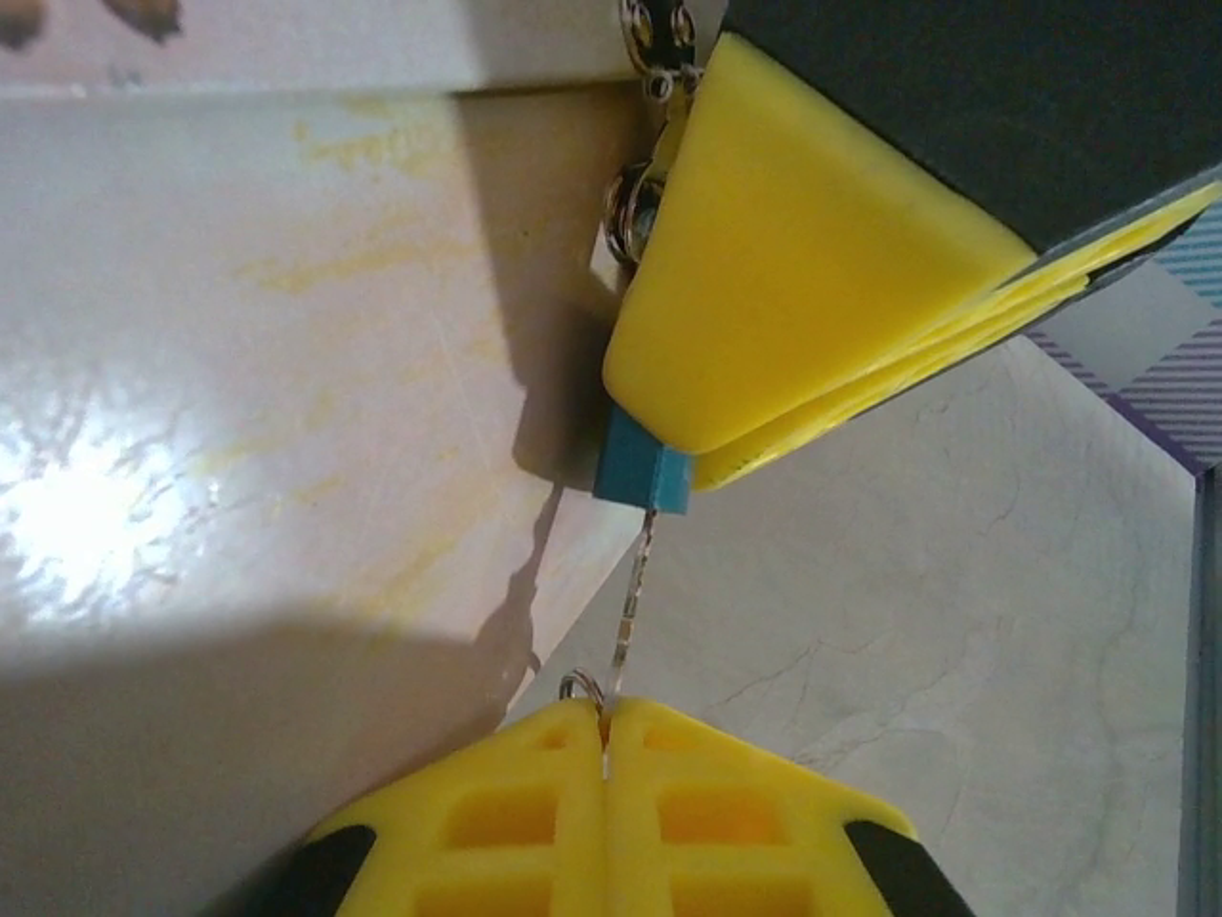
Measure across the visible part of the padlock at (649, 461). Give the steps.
Real span ≈ 1.1 cm
Edges: (602, 450), (691, 472)
Span in pixels = √((691 - 602)² + (472 - 450)²) = 92 px
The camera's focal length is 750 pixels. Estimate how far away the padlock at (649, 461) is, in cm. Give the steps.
Distance from the camera = focal length · real span / span in pixels = 750 · 1.1 / 92 = 9.0 cm
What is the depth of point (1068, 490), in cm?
43.4
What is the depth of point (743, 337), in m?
0.076
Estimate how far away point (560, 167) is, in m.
0.078
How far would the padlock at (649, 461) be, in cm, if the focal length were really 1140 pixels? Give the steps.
Distance from the camera = focal length · real span / span in pixels = 1140 · 1.1 / 92 = 13.6 cm
